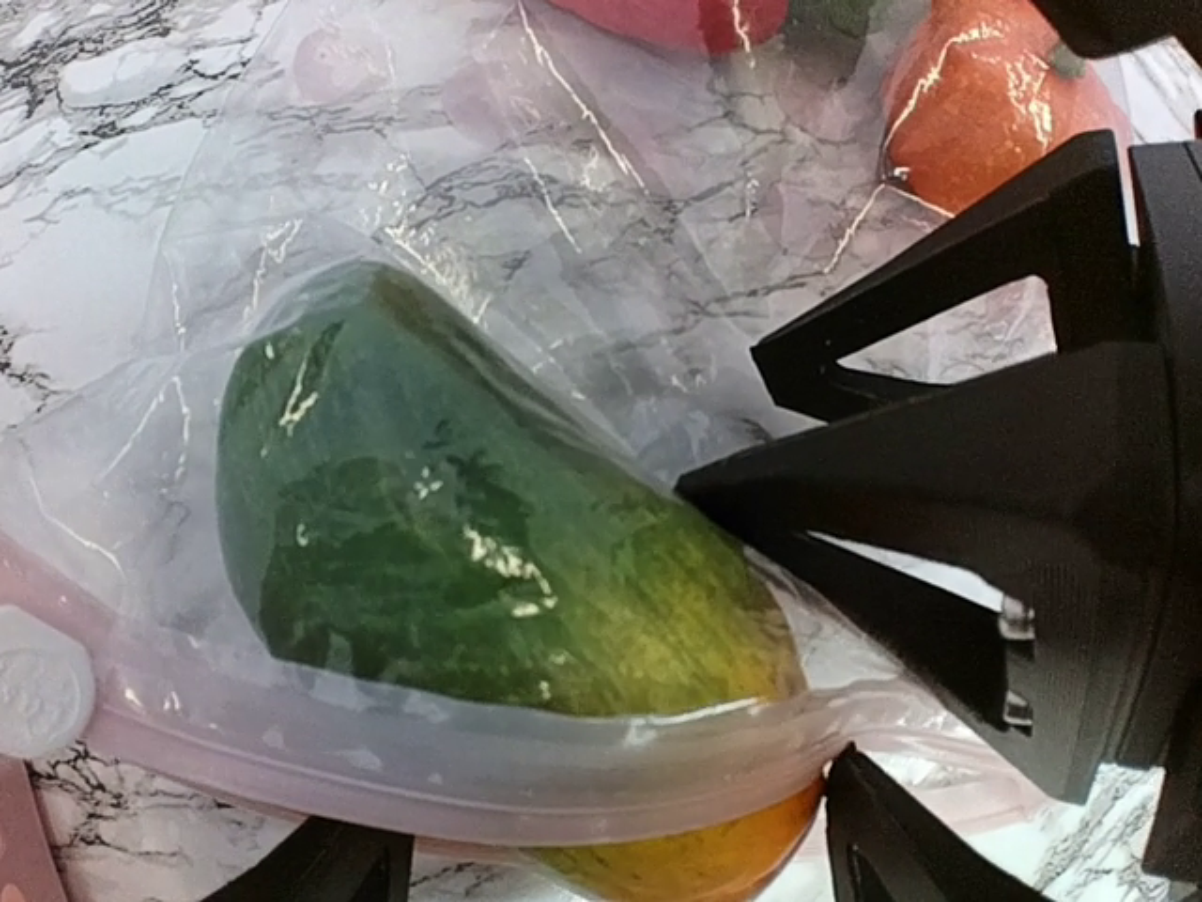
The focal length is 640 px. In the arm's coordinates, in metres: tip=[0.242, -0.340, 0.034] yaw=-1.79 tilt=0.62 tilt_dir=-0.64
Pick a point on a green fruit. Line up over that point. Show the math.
Green fruit: at (489, 545)
Spot straight below the gripper: (618, 794)
Offset right in the picture ≈ -0.021 m
Offset up in the picture ≈ 0.040 m
Picture right, in the arm's axes = (cos(yaw), sin(yaw)) = (cos(-1.79), sin(-1.79)) = (-0.217, -0.976)
Picture up, in the arm's axes = (-sin(yaw), cos(yaw)) = (0.976, -0.217)
Move = offset right × picture right + offset up × picture up = -0.021 × (-0.217, -0.976) + 0.040 × (0.976, -0.217) = (0.044, 0.012) m
New position = tip + move = (0.242, -0.340) + (0.044, 0.012) = (0.286, -0.328) m
Distance to move = √(0.044² + 0.012²) = 0.046 m
Lined up to begin with (within 0.02 m)? 0.046 ≥ 0.02, so no
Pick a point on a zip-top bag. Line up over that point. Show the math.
Zip-top bag: at (564, 170)
Spot straight below the gripper: (618, 794)
Offset right in the picture ≈ -0.004 m
Offset up in the picture ≈ 0.124 m
Picture right, in the arm's axes = (cos(yaw), sin(yaw)) = (cos(-1.79), sin(-1.79)) = (-0.217, -0.976)
Picture up, in the arm's axes = (-sin(yaw), cos(yaw)) = (0.976, -0.217)
Move = offset right × picture right + offset up × picture up = -0.004 × (-0.217, -0.976) + 0.124 × (0.976, -0.217) = (0.122, -0.023) m
New position = tip + move = (0.242, -0.340) + (0.122, -0.023) = (0.364, -0.363) m
Distance to move = √(0.122² + (-0.023)²) = 0.124 m
Lined up to begin with (within 0.02 m)? 0.124 ≥ 0.02, so no
